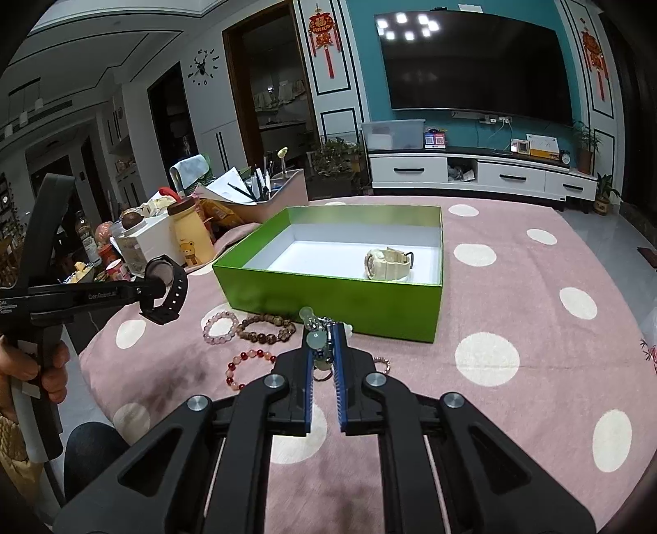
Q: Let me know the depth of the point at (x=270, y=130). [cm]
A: The depth of the point at (x=270, y=130) is 303.5 cm.
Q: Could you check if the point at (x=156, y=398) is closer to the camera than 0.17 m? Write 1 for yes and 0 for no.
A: 0
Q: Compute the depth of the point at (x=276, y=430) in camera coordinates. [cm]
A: Looking through the camera, the point at (x=276, y=430) is about 6.1 cm away.
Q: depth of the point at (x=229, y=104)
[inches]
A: The range from the camera to the point at (x=229, y=104) is 89.1 in.
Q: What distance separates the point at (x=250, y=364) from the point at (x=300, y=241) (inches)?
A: The distance from the point at (x=250, y=364) to the point at (x=300, y=241) is 11.2 in.
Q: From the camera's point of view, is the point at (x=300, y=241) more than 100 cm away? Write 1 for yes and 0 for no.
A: 0
